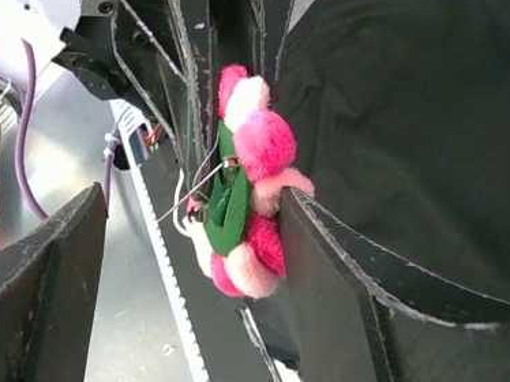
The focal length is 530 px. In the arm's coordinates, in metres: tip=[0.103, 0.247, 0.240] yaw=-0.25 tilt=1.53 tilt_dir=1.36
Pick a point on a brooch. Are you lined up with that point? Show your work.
Brooch: pixel (250, 186)
Going straight down, the gripper lands at: (217, 213)
Offset right in the picture ~ 0.014 m
Offset up in the picture ~ 0.002 m
Picture right, in the arm's axes = (cos(yaw), sin(yaw)) = (cos(-0.25), sin(-0.25)) = (0.969, -0.247)
Picture up, in the arm's axes = (-sin(yaw), cos(yaw)) = (0.247, 0.969)
Move = offset right * picture right + offset up * picture up = 0.014 * (0.969, -0.247) + 0.002 * (0.247, 0.969) = (0.014, -0.002) m
Goal = tip + move = (0.103, 0.247) + (0.014, -0.002) = (0.117, 0.245) m
Length of the move = sqrt(0.014**2 + (-0.002)**2) = 0.014 m
Lined up (within 0.02 m)? 0.014 < 0.02, so yes
